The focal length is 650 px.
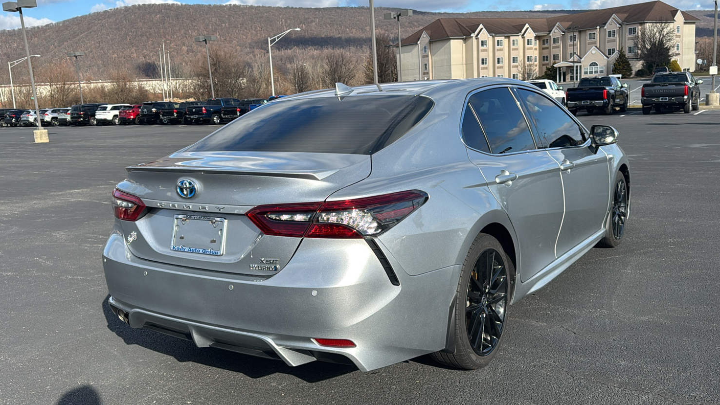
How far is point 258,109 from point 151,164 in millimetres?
1219

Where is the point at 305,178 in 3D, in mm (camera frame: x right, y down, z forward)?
(-250, -110, 3010)

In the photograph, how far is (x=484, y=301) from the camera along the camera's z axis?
3.72m

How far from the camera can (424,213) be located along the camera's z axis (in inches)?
124

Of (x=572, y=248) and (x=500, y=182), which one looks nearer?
(x=500, y=182)

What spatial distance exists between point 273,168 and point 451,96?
140 centimetres

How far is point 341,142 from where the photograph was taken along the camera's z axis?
11.6 feet

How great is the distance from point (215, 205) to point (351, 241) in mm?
724

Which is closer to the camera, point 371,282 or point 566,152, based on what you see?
point 371,282

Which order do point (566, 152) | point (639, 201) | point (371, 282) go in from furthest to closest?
point (639, 201) > point (566, 152) > point (371, 282)

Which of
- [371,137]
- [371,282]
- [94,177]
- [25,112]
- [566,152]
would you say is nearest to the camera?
[371,282]

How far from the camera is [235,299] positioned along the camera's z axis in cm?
309

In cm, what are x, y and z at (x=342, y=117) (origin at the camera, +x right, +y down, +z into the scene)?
(-10, -51, 390)

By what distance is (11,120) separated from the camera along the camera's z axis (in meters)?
62.6

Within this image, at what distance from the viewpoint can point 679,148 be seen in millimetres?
15428

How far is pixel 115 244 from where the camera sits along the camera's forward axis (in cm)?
369

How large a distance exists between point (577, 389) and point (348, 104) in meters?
2.12

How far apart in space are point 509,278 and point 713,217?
4.79 metres

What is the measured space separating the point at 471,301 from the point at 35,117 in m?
63.9

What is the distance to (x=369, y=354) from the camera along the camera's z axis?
3032 millimetres

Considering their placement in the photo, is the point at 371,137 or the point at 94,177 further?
the point at 94,177

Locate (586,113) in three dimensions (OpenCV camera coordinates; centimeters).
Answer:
(1306, -515, 3765)

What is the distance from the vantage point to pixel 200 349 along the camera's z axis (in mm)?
4184
